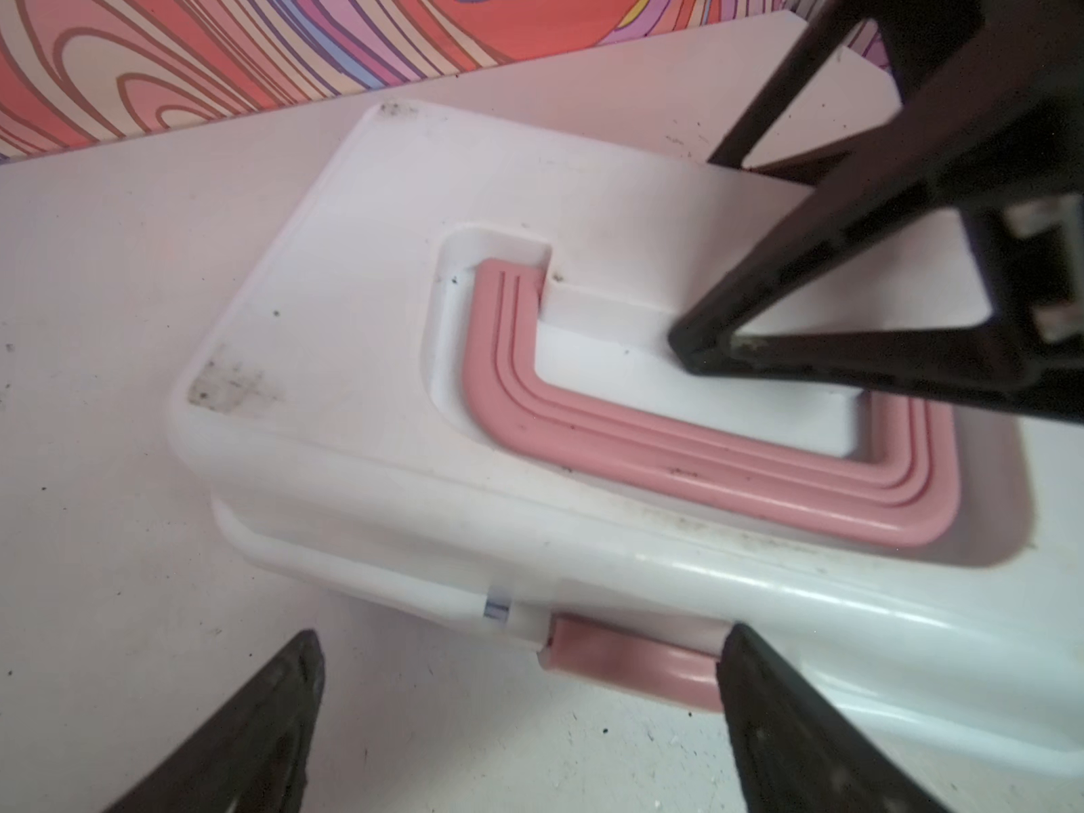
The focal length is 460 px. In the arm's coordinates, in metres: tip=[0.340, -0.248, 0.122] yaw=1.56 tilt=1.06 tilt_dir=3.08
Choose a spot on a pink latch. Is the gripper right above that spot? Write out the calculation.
Pink latch: pixel (631, 661)
Going straight down, the gripper lands at: (490, 694)
Error right in the image ≈ 0.033 m
Error up in the image ≈ 0.002 m
Image right, in the arm's axes = (cos(yaw), sin(yaw)) = (cos(1.56), sin(1.56)) = (0.011, 1.000)
Image up, in the arm's axes = (-sin(yaw), cos(yaw)) = (-1.000, 0.011)
Move = error right * image right + error up * image up = 0.033 * (0.011, 1.000) + 0.002 * (-1.000, 0.011) = (-0.002, 0.033) m
Goal = tip + move = (0.340, -0.248) + (-0.002, 0.033) = (0.338, -0.215) m
Distance to move = sqrt((-0.002)^2 + 0.033^2) = 0.033 m
Lined up (within 0.02 m)? 0.033 >= 0.02, so no
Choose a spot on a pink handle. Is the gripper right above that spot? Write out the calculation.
Pink handle: pixel (674, 451)
Going straight down, the gripper lands at: (490, 694)
Error right in the image ≈ 0.037 m
Error up in the image ≈ 0.039 m
Image right, in the arm's axes = (cos(yaw), sin(yaw)) = (cos(1.56), sin(1.56)) = (0.011, 1.000)
Image up, in the arm's axes = (-sin(yaw), cos(yaw)) = (-1.000, 0.011)
Move = error right * image right + error up * image up = 0.037 * (0.011, 1.000) + 0.039 * (-1.000, 0.011) = (-0.039, 0.037) m
Goal = tip + move = (0.340, -0.248) + (-0.039, 0.037) = (0.301, -0.211) m
Distance to move = sqrt((-0.039)^2 + 0.037^2) = 0.054 m
Lined up (within 0.02 m)? 0.054 >= 0.02, so no
